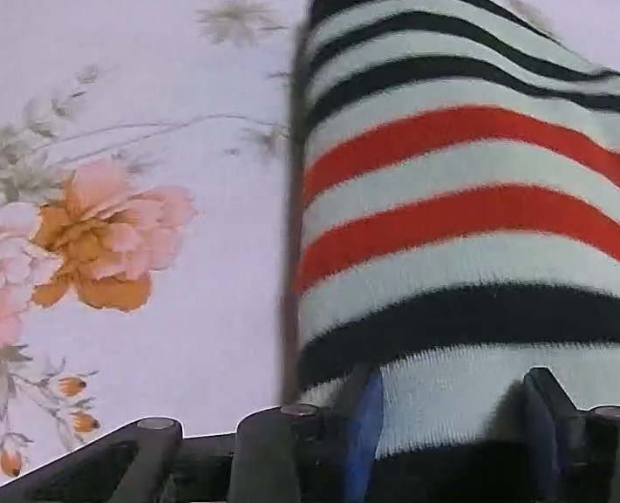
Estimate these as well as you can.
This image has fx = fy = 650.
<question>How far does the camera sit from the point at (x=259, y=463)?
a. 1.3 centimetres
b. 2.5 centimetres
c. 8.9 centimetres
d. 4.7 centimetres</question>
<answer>c</answer>
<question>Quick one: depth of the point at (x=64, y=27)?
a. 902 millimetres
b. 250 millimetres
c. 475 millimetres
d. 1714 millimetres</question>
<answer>b</answer>
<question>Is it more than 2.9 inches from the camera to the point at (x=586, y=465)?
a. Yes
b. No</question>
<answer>a</answer>
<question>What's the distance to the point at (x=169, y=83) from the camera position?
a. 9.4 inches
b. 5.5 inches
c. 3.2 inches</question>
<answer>a</answer>
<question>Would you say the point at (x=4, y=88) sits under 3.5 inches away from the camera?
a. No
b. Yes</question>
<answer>a</answer>
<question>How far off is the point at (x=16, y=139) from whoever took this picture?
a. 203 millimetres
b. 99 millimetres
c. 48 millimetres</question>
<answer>a</answer>
